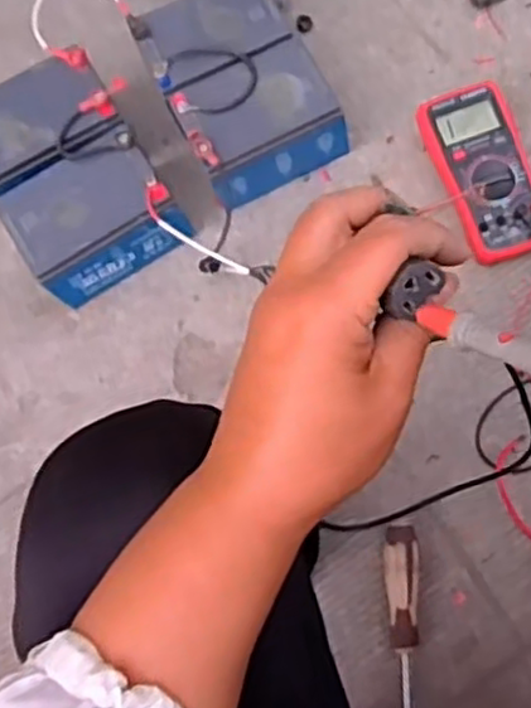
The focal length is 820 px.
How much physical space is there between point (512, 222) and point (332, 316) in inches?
22.04

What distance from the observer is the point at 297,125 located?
801 mm

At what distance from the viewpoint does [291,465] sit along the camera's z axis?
302mm

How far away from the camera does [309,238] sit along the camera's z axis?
0.322 m

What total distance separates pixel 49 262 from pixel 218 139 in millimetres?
197

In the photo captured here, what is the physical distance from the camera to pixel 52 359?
2.897 feet

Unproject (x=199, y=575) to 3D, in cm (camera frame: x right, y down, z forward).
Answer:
(-2.1, 7.6, 29.8)

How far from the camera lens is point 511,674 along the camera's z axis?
73.6 centimetres

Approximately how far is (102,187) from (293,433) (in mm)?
575

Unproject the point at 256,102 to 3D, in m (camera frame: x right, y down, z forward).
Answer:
(-0.007, -0.250, 0.803)

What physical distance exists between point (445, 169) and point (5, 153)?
0.439 m

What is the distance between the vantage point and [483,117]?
81.3 cm

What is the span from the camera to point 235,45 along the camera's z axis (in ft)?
2.709

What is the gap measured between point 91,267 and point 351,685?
18.38 inches

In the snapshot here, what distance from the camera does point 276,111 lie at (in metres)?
0.801

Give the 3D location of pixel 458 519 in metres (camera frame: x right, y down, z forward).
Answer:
(0.185, 0.156, 0.770)

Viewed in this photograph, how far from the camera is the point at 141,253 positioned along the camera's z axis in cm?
85.7

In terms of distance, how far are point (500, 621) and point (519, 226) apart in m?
0.379
